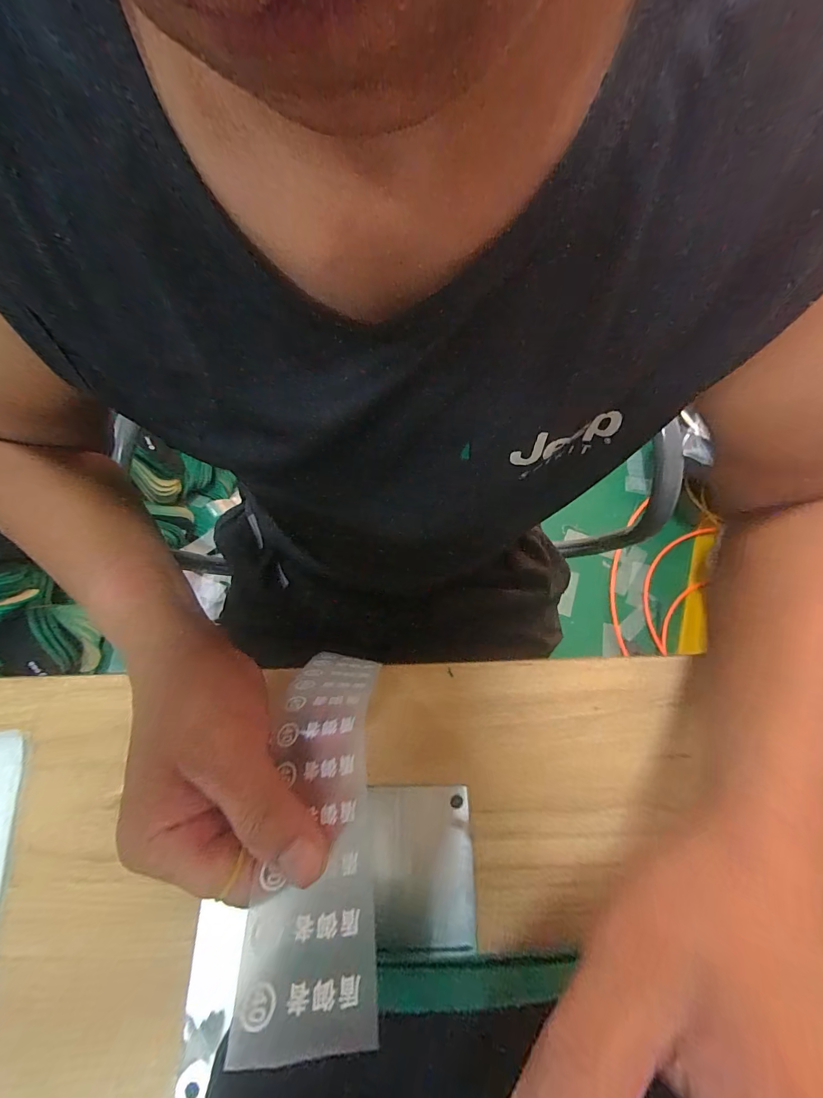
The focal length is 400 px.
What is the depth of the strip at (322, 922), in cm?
17.5
